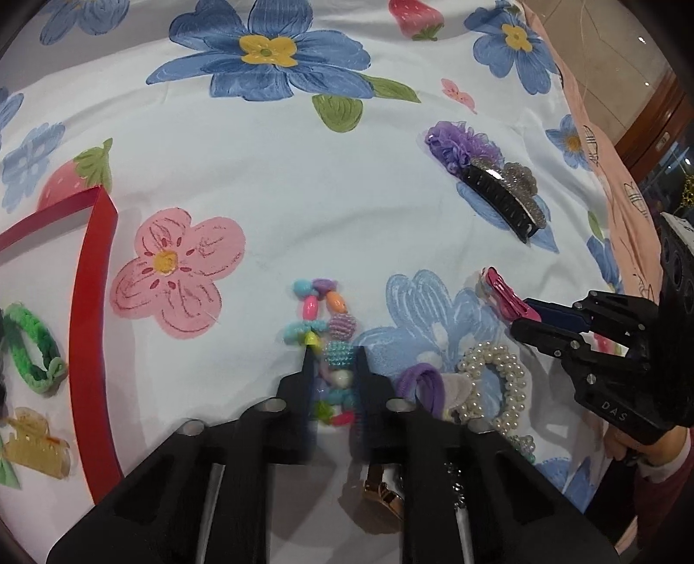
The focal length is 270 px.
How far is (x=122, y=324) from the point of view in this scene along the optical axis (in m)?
0.102

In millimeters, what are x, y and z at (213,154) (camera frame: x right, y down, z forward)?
(-92, -89, 156)

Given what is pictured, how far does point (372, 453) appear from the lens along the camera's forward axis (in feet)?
0.220

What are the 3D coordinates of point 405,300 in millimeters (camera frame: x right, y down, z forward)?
(33, 10, 149)

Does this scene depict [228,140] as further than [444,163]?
No

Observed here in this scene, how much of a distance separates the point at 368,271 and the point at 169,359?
11.5 centimetres

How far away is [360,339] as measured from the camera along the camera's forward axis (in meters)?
0.132

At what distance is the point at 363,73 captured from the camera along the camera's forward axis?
10.92 inches

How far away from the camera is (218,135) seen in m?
0.162

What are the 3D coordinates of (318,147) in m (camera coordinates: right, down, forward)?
(-0.020, -0.101, 0.182)

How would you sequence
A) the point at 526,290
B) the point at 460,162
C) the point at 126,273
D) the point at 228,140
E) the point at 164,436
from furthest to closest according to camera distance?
the point at 460,162 → the point at 526,290 → the point at 228,140 → the point at 126,273 → the point at 164,436

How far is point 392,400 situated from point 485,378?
95 mm

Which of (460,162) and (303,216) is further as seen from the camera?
(460,162)

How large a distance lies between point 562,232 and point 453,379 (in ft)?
0.938

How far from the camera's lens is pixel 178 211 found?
13.6 centimetres

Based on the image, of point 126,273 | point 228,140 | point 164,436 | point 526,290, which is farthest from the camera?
point 526,290

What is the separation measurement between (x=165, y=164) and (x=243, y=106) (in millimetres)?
87

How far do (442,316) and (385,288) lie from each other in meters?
0.039

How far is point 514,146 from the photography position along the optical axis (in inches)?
14.42

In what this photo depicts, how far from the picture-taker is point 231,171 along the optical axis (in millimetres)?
154

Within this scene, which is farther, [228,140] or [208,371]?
[228,140]

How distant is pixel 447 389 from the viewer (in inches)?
4.71

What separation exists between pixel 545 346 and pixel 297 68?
1.161 ft
